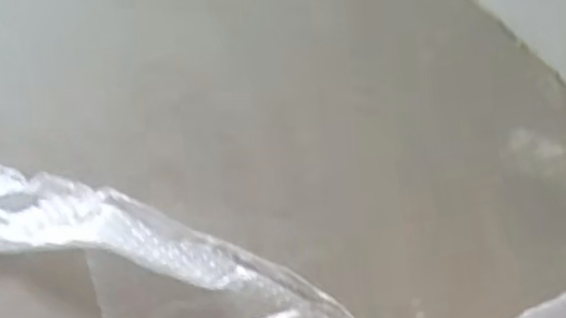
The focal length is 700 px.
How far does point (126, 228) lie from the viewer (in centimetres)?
118.4

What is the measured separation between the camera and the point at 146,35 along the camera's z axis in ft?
5.205

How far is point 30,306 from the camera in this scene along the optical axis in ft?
3.636

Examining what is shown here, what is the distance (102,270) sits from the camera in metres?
1.136

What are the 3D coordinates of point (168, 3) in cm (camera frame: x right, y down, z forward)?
(-25.7, -35.0, 166.6)

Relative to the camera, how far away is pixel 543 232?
1224 mm

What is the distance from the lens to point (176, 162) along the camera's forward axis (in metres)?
1.324

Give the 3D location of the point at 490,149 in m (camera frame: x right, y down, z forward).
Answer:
(0.419, -0.019, 1.384)

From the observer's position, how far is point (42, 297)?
111.8cm

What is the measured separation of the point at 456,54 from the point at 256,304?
79.4cm

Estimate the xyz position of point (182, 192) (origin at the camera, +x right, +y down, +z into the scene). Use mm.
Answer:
(-179, 63, 1277)

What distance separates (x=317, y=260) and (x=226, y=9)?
648 mm

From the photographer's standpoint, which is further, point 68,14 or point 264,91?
point 68,14

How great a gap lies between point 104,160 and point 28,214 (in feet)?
0.605

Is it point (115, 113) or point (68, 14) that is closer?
point (115, 113)

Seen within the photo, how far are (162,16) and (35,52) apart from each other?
283mm

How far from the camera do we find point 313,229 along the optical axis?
122.8cm

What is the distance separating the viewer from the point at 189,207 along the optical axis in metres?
1.256

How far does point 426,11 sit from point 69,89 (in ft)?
2.658

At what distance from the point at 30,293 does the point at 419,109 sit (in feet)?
2.794
